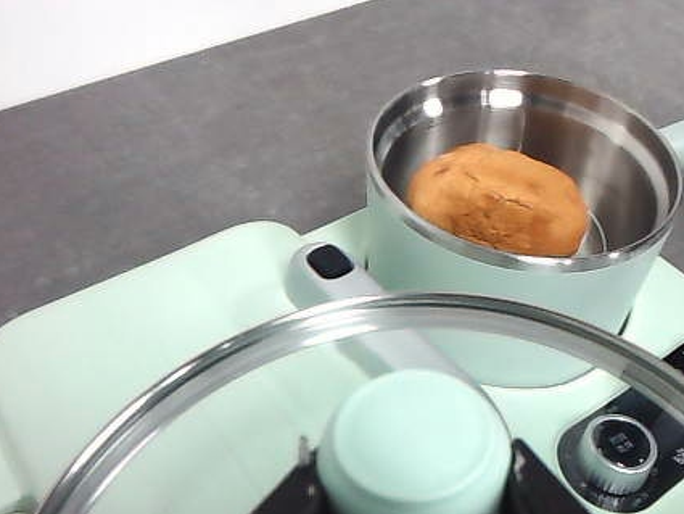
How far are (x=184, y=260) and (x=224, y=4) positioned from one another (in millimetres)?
382

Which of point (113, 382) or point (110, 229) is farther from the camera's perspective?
point (110, 229)

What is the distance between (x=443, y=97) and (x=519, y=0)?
435 mm

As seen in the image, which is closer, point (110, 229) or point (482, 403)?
point (482, 403)

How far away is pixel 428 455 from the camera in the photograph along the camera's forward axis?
10.6cm

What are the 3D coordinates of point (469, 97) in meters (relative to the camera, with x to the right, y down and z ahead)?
(0.073, -0.091, 0.418)

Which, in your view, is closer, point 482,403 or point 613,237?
point 482,403

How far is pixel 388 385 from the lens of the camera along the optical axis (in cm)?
11.9

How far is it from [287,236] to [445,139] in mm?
105

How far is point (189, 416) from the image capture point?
319 millimetres

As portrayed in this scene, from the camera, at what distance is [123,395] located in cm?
32.8

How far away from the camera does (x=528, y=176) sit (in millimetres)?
357

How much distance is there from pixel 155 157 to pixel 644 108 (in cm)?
42.2

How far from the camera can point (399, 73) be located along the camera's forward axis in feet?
2.23

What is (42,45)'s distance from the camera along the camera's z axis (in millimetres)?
626

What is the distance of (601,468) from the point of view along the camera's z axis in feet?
1.02

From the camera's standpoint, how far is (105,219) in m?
0.54

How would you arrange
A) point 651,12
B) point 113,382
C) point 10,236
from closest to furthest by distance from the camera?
1. point 113,382
2. point 10,236
3. point 651,12

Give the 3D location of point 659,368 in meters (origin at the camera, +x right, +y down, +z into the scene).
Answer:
(0.075, 0.026, 0.167)

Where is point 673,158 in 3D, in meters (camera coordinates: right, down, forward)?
(0.168, -0.050, 0.361)

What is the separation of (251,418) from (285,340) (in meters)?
0.13

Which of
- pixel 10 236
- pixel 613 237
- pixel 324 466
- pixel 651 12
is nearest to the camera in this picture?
pixel 324 466

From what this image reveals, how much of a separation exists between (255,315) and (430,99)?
0.15 meters
